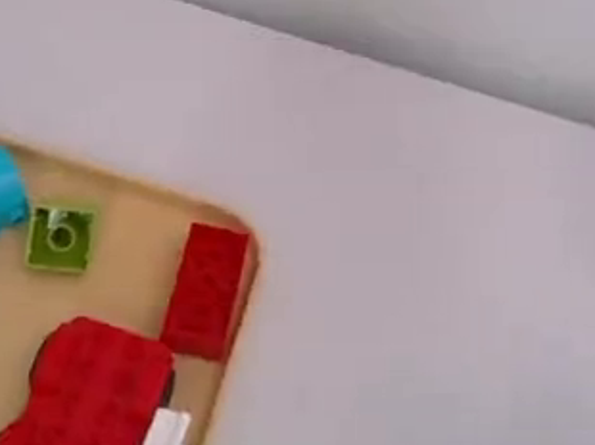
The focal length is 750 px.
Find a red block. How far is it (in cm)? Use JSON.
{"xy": [198, 313], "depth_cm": 36.5}
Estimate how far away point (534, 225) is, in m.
0.48
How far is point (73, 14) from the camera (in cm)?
52.2
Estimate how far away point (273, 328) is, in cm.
39.5
